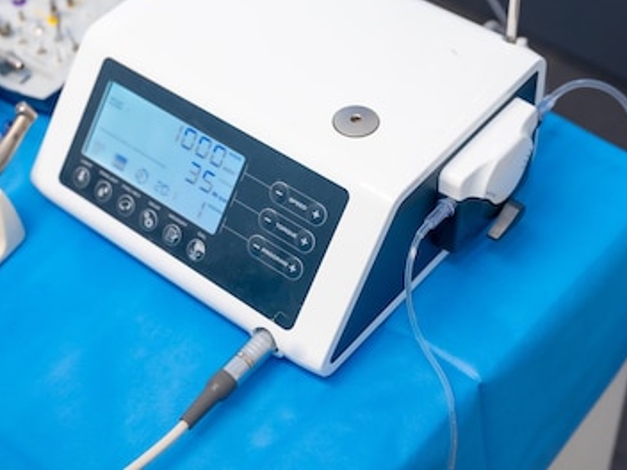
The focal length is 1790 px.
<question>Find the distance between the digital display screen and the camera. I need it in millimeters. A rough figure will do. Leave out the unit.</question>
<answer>974</answer>
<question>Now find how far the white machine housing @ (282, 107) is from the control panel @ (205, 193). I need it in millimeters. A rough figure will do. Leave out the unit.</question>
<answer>64</answer>
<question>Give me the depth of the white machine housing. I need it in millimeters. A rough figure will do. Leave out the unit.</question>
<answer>939</answer>
